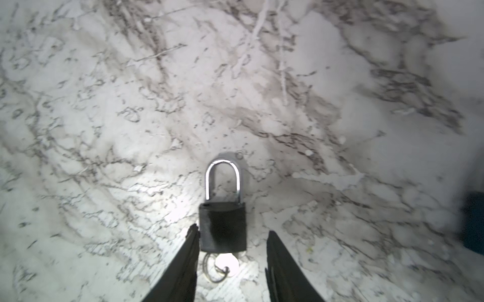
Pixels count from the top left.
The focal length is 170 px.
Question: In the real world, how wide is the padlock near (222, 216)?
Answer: 3.0 cm.

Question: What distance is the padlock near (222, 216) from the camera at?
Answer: 10.8 cm.

